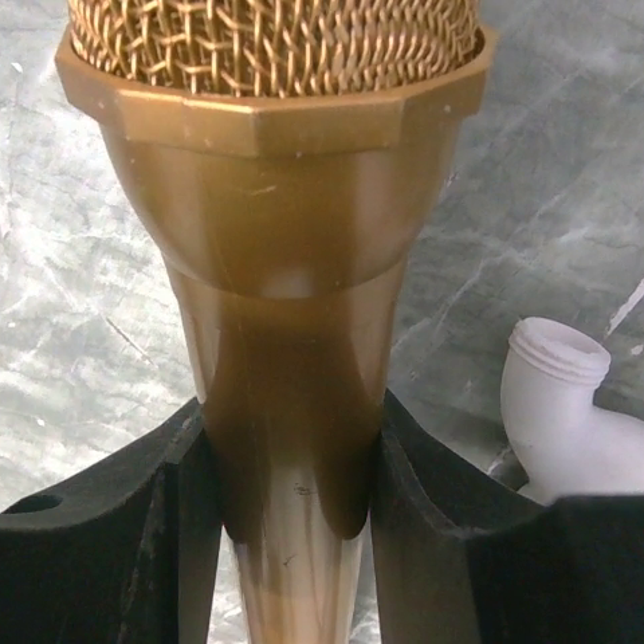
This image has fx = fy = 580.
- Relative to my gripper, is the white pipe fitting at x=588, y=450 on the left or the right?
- right
